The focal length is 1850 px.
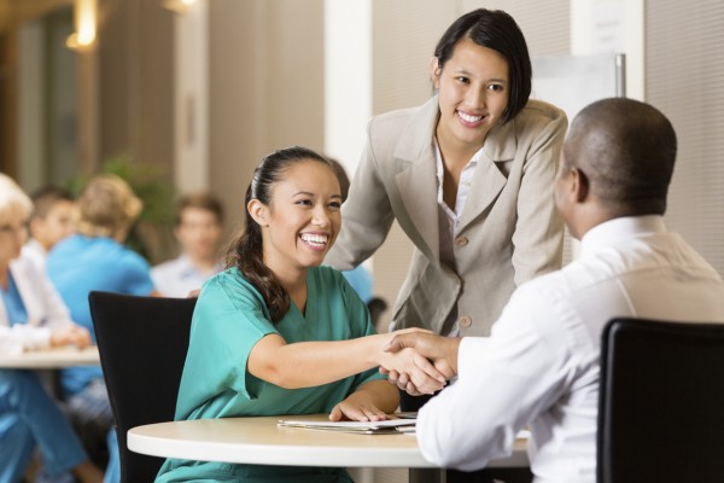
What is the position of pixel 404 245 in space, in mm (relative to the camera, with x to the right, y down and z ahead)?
(163, 16, 7007)

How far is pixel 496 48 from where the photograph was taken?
4.13m

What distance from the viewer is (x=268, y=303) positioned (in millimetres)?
3817

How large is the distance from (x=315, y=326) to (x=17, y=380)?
137 inches

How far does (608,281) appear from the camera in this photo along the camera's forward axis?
267 centimetres

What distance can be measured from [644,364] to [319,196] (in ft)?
5.19

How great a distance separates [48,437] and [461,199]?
332cm

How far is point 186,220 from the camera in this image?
10.2m

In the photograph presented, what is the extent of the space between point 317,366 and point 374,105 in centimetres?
410

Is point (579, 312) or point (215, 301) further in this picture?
point (215, 301)

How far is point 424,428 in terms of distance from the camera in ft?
9.01

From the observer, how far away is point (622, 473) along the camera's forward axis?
2.48 m

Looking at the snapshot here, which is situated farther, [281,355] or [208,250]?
[208,250]

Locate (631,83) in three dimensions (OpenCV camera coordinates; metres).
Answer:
(0.82, -0.48, 5.64)

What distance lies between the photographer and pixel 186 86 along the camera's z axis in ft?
45.3

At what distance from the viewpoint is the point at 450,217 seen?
4.52 m

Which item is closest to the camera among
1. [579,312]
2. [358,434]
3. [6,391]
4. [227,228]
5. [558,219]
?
[579,312]

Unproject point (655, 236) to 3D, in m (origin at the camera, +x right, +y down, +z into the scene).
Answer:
(0.45, -0.01, 2.80)

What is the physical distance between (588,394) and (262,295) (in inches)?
50.6

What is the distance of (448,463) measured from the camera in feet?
8.91

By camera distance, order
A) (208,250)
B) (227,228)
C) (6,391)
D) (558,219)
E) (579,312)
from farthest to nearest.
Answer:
(227,228)
(208,250)
(6,391)
(558,219)
(579,312)

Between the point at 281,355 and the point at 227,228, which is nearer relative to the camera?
the point at 281,355

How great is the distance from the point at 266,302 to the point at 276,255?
165mm
